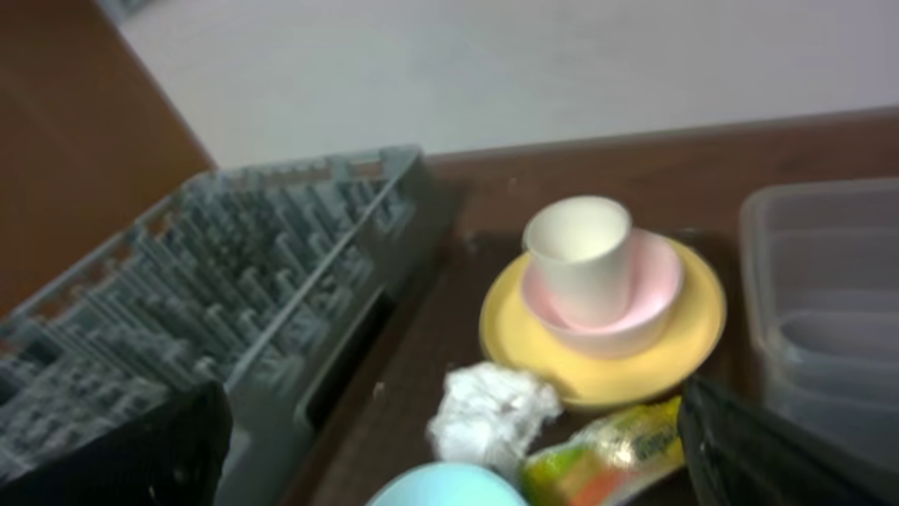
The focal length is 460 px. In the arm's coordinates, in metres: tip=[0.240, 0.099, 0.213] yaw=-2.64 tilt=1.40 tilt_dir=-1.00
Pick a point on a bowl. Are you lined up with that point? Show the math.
Bowl: pixel (615, 339)
Going straight down, the gripper lands: below the image
Offset right in the image ≈ 0.056 m
Offset up in the image ≈ 0.165 m
Image right, in the arm's axes = (cos(yaw), sin(yaw)) = (cos(-2.64), sin(-2.64)) = (-0.877, -0.481)
Image up, in the arm's axes = (-sin(yaw), cos(yaw)) = (0.481, -0.877)
Move = offset right * image right + offset up * image up = 0.056 * (-0.877, -0.481) + 0.165 * (0.481, -0.877) = (0.030, -0.172) m
New position = tip + move = (0.240, 0.099) + (0.030, -0.172) = (0.270, -0.073) m
Distance to move = sqrt(0.030^2 + (-0.172)^2) = 0.175 m
Lined up (within 0.02 m)? 0.175 >= 0.02, so no
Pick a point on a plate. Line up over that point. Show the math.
Plate: pixel (597, 384)
Going straight down, the gripper lands: below the image
Offset right in the image ≈ 0.035 m
Offset up in the image ≈ 0.156 m
Image right, in the arm's axes = (cos(yaw), sin(yaw)) = (cos(-2.64), sin(-2.64)) = (-0.877, -0.481)
Image up, in the arm's axes = (-sin(yaw), cos(yaw)) = (0.481, -0.877)
Move = offset right * image right + offset up * image up = 0.035 * (-0.877, -0.481) + 0.156 * (0.481, -0.877) = (0.044, -0.154) m
New position = tip + move = (0.240, 0.099) + (0.044, -0.154) = (0.284, -0.055) m
Distance to move = sqrt(0.044^2 + (-0.154)^2) = 0.160 m
Already lined up (within 0.02 m)? 0.160 >= 0.02, so no
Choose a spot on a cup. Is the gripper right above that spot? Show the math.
Cup: pixel (579, 231)
Going straight down, the gripper lands: below the image
Offset right in the image ≈ 0.057 m
Offset up in the image ≈ 0.241 m
Image right, in the arm's axes = (cos(yaw), sin(yaw)) = (cos(-2.64), sin(-2.64)) = (-0.877, -0.481)
Image up, in the arm's axes = (-sin(yaw), cos(yaw)) = (0.481, -0.877)
Move = offset right * image right + offset up * image up = 0.057 * (-0.877, -0.481) + 0.241 * (0.481, -0.877) = (0.066, -0.239) m
New position = tip + move = (0.240, 0.099) + (0.066, -0.239) = (0.306, -0.140) m
Distance to move = sqrt(0.066^2 + (-0.239)^2) = 0.248 m
Lined up (within 0.02 m)? 0.248 >= 0.02, so no
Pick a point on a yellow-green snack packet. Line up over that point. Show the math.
Yellow-green snack packet: pixel (622, 454)
Going straight down, the gripper lands: below the image
Offset right in the image ≈ 0.037 m
Offset up in the image ≈ 0.101 m
Image right, in the arm's axes = (cos(yaw), sin(yaw)) = (cos(-2.64), sin(-2.64)) = (-0.877, -0.481)
Image up, in the arm's axes = (-sin(yaw), cos(yaw)) = (0.481, -0.877)
Move = offset right * image right + offset up * image up = 0.037 * (-0.877, -0.481) + 0.101 * (0.481, -0.877) = (0.016, -0.106) m
New position = tip + move = (0.240, 0.099) + (0.016, -0.106) = (0.256, -0.007) m
Distance to move = sqrt(0.016^2 + (-0.106)^2) = 0.107 m
Already lined up (within 0.02 m)? 0.107 >= 0.02, so no
